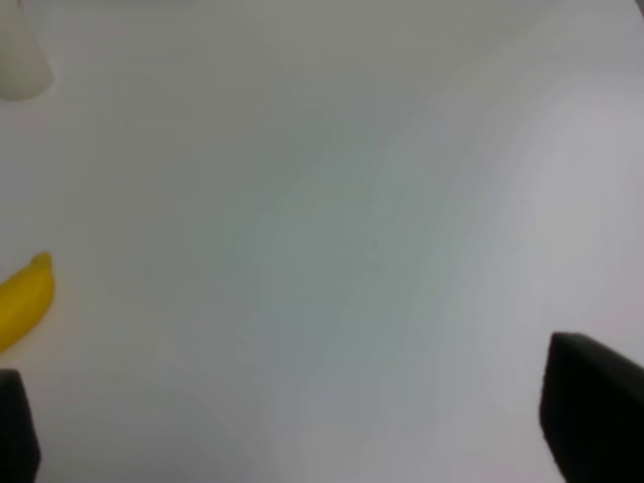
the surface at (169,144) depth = 0.498 m.
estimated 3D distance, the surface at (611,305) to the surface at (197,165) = 0.317 m.
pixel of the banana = (25,297)
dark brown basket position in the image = Not found.
